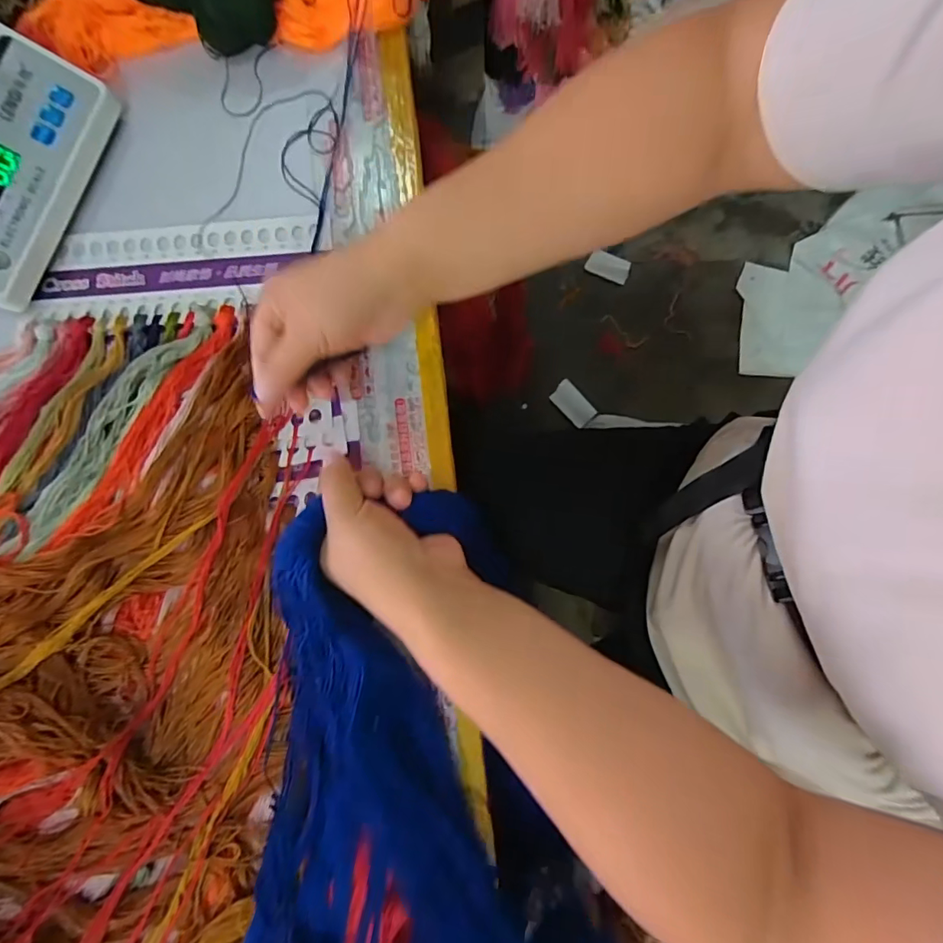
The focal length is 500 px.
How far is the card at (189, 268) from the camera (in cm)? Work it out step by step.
Edges: (46, 271), (309, 250)
Real size: about 20.9 cm
Apparent size = sqrt((309 - 46)^2 + (271 - 250)^2) = 264 px
Distance = focal length * real size / apparent size = 500 * 20.9 / 264 = 39.6 cm
